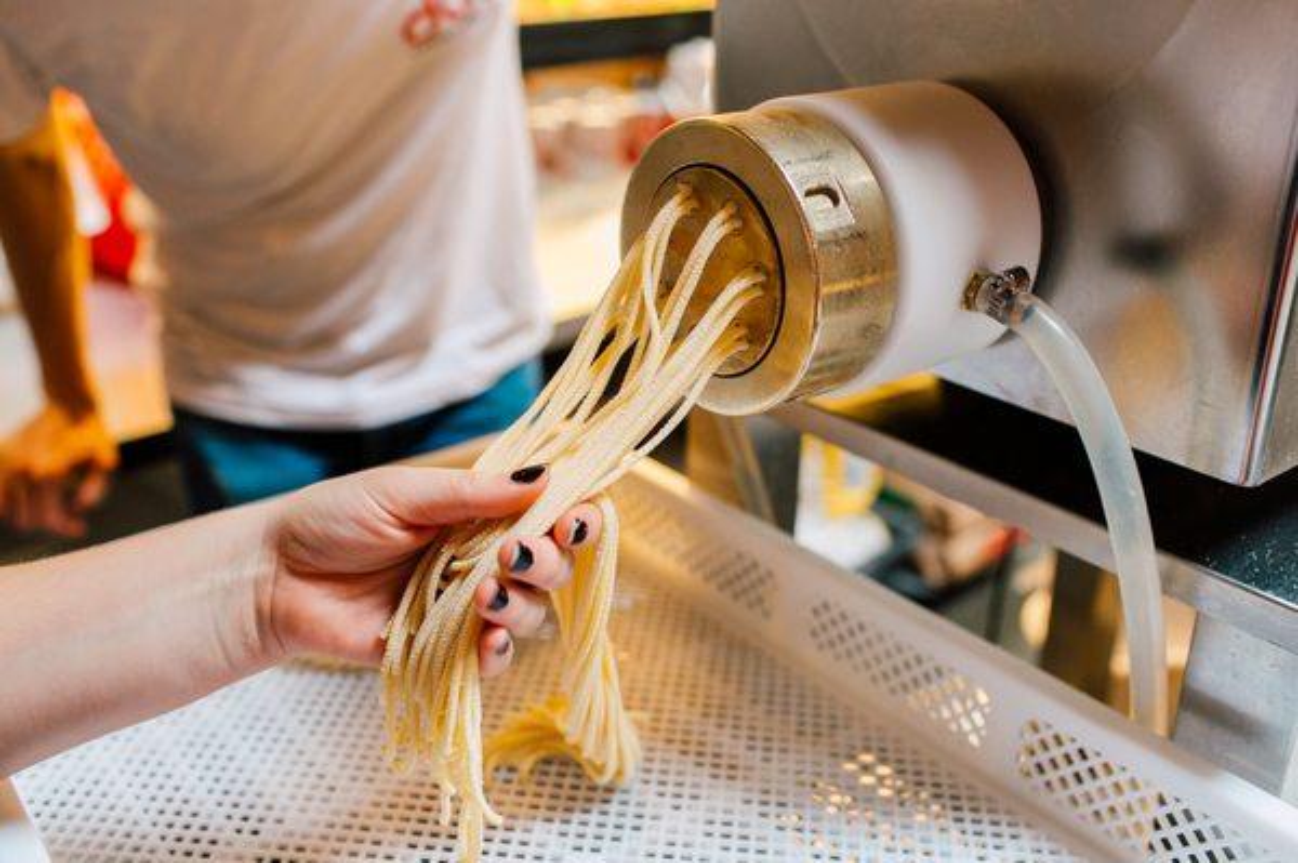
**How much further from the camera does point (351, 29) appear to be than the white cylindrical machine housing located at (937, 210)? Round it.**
34 cm

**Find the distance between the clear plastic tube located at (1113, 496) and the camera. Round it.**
69 cm

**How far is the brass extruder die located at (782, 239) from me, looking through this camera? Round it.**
65 cm

